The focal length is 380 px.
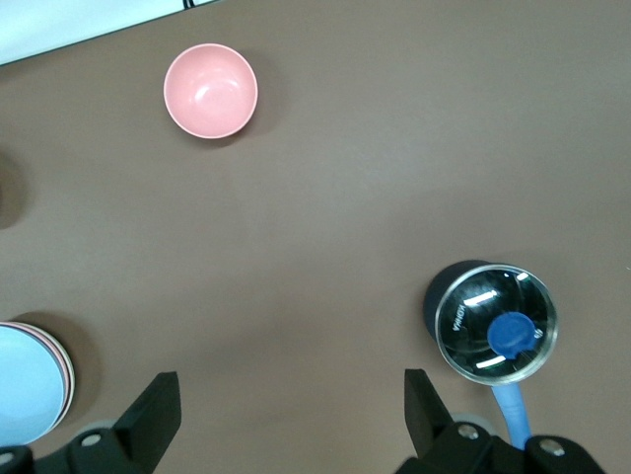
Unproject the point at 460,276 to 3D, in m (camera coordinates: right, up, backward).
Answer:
(0.201, -0.054, -0.536)

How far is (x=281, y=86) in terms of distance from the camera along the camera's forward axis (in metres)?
0.598

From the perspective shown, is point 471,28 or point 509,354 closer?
point 509,354

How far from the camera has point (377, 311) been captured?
0.620 meters

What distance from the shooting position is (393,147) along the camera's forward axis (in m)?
0.602

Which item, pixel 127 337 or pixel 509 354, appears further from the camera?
pixel 127 337

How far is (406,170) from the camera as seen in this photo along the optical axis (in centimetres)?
60.4

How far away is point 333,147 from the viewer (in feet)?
1.980

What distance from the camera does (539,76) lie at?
0.589m

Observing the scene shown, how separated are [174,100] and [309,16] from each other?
0.246 meters

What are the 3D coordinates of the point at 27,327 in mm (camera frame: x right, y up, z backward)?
(-444, -135, -576)

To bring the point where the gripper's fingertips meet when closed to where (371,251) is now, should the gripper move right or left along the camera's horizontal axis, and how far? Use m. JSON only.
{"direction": "right", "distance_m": 0.096}

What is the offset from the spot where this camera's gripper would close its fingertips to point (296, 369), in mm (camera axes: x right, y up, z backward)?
(-25, -157, -466)

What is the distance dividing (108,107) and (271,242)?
339 millimetres

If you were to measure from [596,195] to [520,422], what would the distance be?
37.1 centimetres

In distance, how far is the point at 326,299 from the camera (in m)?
0.620

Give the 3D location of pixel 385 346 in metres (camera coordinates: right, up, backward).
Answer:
(0.110, -0.176, -0.624)

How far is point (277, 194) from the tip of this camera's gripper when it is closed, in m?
0.468

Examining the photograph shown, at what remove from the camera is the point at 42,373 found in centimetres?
59.4

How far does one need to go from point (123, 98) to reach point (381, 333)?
22.06 inches

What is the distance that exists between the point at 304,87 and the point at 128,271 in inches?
16.19

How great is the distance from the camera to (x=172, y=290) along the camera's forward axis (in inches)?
24.62

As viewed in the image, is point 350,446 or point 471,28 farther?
point 350,446

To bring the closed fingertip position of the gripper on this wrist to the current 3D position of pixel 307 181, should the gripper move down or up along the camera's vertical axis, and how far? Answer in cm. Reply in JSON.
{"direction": "up", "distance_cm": 15.1}

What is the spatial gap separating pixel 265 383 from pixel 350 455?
18.9 cm
